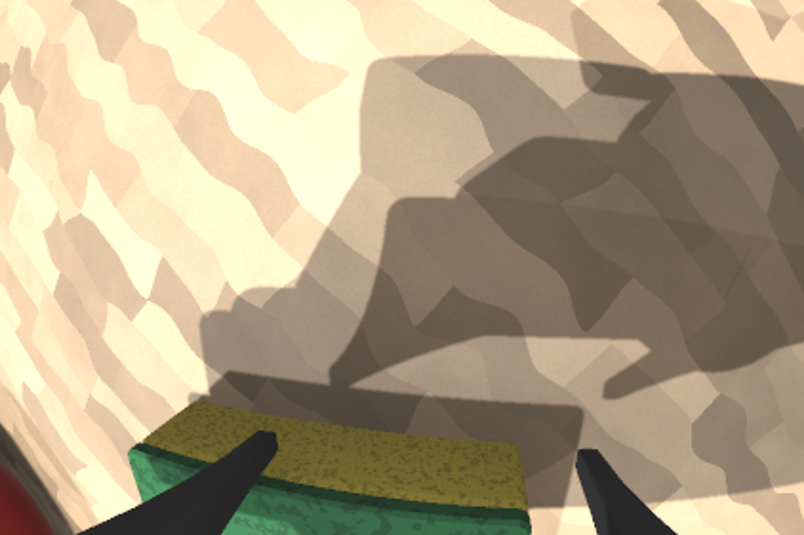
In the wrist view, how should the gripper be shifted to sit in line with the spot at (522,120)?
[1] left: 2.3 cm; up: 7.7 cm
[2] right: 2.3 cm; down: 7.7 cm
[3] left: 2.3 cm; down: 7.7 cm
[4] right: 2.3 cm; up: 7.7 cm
4
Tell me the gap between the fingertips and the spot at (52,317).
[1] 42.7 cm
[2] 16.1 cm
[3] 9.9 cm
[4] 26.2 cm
2
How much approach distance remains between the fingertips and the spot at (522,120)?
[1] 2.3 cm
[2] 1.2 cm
1
